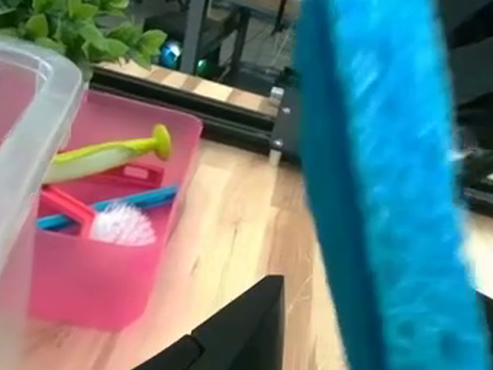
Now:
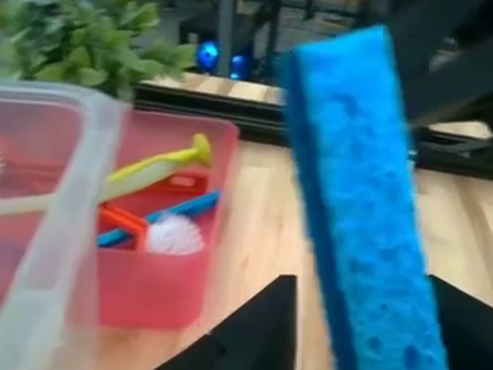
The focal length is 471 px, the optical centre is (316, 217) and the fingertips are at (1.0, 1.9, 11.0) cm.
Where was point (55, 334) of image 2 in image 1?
out of view
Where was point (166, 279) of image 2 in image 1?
[110, 271]
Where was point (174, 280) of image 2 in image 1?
[119, 274]
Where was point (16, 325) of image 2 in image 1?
out of view
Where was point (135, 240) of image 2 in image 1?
[79, 226]
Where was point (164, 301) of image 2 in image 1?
[105, 295]
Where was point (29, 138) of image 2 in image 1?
out of view
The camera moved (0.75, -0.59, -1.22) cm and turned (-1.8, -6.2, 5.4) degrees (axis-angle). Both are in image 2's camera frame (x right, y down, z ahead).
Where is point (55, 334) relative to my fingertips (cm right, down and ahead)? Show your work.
Same point in image 1: out of view, so can't triangulate
Depth by eye: about 10.8 cm
Right of the camera = (x - centre x) * depth / focal length = (55 - 316) * 10.8 / 471 = -6.0 cm
Down from the camera = (y - centre y) * depth / focal length = (334 - 217) * 10.8 / 471 = 2.7 cm
From the fingertips = (right, down, depth) - fingertips = (-6.0, 2.7, 10.8) - (1.0, 1.9, 11.0) = (-7.0, 0.8, -0.2) cm
Would the fingertips close on that exact spot? no
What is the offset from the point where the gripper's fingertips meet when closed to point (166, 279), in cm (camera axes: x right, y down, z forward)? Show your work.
Same point in image 1: (110, 271)
Lens distortion: small
Without the rotation = (110, 271) rotated by (1.8, 6.2, -5.4) degrees = (174, 270)
Disparity in y = 270 - 279 = -9 px, too small to triangulate
Depth by eye: about 26.6 cm
Right of the camera = (x - centre x) * depth / focal length = (166 - 316) * 26.6 / 471 = -8.5 cm
Down from the camera = (y - centre y) * depth / focal length = (279 - 217) * 26.6 / 471 = 3.5 cm
From the fingertips = (right, down, depth) - fingertips = (-8.5, 3.5, 26.6) - (1.0, 1.9, 11.0) = (-9.5, 1.6, 15.6) cm
Would the fingertips close on that exact spot? no
